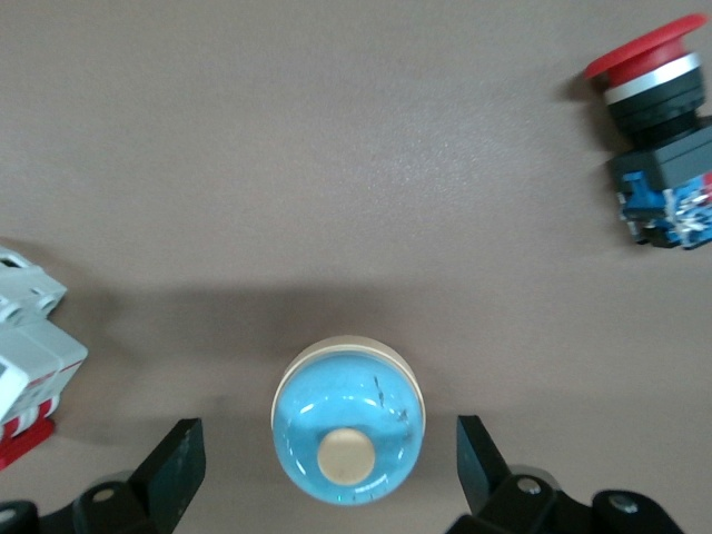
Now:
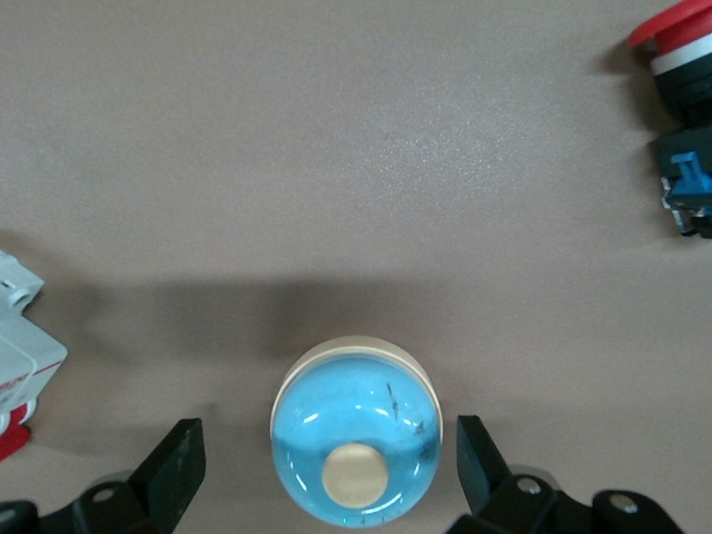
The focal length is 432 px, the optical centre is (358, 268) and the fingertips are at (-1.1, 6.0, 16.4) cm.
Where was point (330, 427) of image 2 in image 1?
[324, 415]
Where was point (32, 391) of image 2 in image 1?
[57, 387]
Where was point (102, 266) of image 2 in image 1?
[119, 274]
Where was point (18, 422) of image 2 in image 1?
[44, 415]
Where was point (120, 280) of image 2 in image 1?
[136, 287]
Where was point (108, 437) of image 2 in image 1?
[125, 429]
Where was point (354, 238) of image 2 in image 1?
[345, 248]
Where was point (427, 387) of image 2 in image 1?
[411, 380]
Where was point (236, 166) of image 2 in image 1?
[239, 184]
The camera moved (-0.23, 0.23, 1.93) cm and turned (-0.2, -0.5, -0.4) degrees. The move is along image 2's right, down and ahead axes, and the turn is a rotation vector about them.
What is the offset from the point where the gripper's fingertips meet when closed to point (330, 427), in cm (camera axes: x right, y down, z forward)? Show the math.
Match in image 1: (324, 415)
Lens distortion: small
Corrected for the turn = (324, 415) rotated by (0.2, 0.5, 0.4) degrees = (327, 413)
Shift in y = 413 - 427 = -14 px
Pixels from centre = 413 - 268 = 145 px
Depth = (focal length * move down - pixels from centre * move ahead) / shift = (432 * 0.23 - 145 * 1.93) / (-14) = (99.36 - 279.85) / (-14) = -180.49 / (-14) = 12.9 cm
Right of the camera = (x - centre x) * depth / focal length = (330 - 358) * 12.9 / 432 = -0.8 cm
Down from the camera = (y - centre y) * depth / focal length = (427 - 268) * 12.9 / 432 = 4.7 cm
From the fingertips = (right, down, depth) - fingertips = (-0.8, 4.7, 12.9) - (-1.1, 6.0, 16.4) = (0.3, -1.3, -3.5) cm
Would closing now pinch that exact spot? maybe
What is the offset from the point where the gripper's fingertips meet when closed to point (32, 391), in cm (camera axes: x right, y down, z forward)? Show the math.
Match in image 1: (57, 387)
Lens distortion: small
Corrected for the turn = (57, 387) rotated by (0.2, 0.5, 0.4) degrees = (62, 383)
Shift in x = 62 - 32 = 30 px
Pixels from centre = 62 - 358 = -296 px
Depth = (focal length * move right - pixels from centre * move ahead) / shift = (432 * (-0.23) - (-296) * 1.93) / 30 = (-99.36 - (-571.28)) / 30 = 471.92 / 30 = 15.7 cm
Right of the camera ~ -12.0 cm
Down from the camera ~ 4.5 cm
From the fingertips = (right, down, depth) - fingertips = (-12.0, 4.5, 15.7) - (-1.1, 6.0, 16.4) = (-10.9, -1.5, -0.7) cm
Would closing now pinch that exact spot? no
